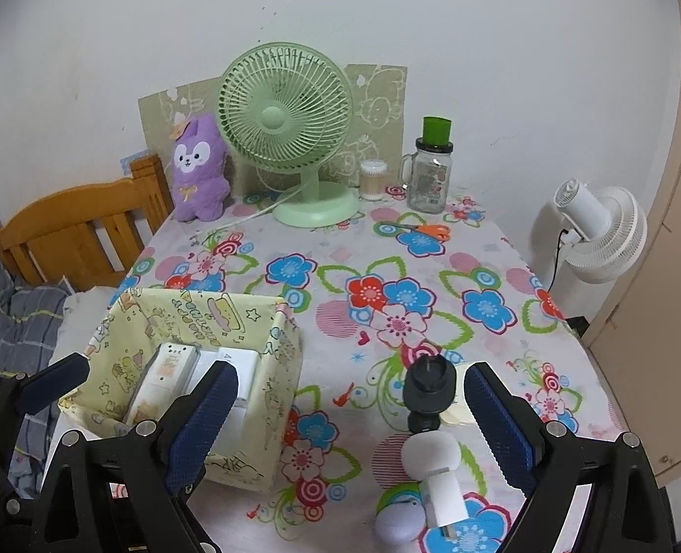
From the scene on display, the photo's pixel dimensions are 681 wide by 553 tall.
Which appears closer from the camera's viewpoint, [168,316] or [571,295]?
[168,316]

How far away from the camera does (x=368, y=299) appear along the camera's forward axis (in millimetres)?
395

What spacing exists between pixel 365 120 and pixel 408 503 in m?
0.650

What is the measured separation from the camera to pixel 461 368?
0.295m

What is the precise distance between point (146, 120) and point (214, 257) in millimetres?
405

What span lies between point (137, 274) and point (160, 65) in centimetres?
45.1

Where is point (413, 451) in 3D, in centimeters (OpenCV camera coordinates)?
(6.3, 15.2, 22.4)

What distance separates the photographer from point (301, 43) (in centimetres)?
46.2

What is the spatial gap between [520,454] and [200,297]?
0.279m

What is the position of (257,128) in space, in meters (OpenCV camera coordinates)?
(-0.120, -0.214, 0.387)

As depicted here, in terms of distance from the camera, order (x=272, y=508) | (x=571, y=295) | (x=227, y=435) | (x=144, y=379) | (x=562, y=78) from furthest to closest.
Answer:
1. (x=571, y=295)
2. (x=562, y=78)
3. (x=144, y=379)
4. (x=227, y=435)
5. (x=272, y=508)

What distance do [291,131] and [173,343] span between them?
1.050 ft

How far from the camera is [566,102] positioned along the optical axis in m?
0.514

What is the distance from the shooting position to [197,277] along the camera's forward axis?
0.440 m

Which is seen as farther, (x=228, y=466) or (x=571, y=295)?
(x=571, y=295)

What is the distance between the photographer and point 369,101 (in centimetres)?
55.4

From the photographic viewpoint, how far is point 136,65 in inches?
16.75

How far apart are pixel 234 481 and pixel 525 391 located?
0.301m

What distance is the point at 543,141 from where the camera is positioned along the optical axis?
0.595 m

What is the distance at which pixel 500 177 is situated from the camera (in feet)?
2.192

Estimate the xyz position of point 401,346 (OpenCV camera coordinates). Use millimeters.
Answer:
(69, 80, 331)

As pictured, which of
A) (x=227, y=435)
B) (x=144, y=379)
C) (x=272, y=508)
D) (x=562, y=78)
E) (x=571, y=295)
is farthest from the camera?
(x=571, y=295)
